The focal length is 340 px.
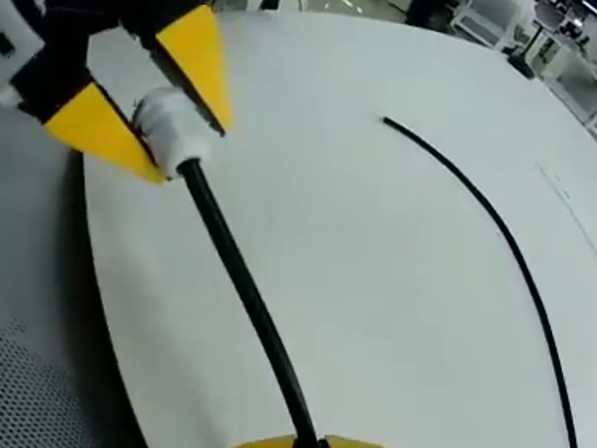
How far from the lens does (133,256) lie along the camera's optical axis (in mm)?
208

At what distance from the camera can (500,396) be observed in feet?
0.661

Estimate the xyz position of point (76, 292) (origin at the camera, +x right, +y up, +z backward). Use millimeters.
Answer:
(-151, -38, -189)

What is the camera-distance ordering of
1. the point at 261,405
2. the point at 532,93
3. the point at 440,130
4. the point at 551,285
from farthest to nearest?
the point at 532,93 → the point at 440,130 → the point at 551,285 → the point at 261,405

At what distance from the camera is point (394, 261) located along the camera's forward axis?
251 millimetres

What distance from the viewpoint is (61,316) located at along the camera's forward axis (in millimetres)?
175

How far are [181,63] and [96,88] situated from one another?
2.9 cm

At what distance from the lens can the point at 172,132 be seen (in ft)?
0.324

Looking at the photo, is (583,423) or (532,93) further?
(532,93)

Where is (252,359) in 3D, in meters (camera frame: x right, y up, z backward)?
(-0.028, -0.079, -0.186)

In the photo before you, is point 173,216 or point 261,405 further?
point 173,216

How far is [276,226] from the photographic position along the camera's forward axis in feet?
0.806

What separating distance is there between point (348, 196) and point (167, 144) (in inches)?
7.81

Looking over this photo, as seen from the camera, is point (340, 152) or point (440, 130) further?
point (440, 130)

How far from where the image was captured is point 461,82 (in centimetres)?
52.2

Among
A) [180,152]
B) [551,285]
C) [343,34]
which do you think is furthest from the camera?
[343,34]

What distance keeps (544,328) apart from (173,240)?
333 mm

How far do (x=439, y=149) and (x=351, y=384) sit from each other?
28.5 cm

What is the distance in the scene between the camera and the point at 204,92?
107 millimetres

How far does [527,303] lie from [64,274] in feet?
1.271

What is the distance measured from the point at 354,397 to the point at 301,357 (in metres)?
0.042

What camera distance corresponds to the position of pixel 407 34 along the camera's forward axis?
610 mm

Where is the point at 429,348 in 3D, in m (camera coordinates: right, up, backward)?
(0.093, -0.085, -0.214)
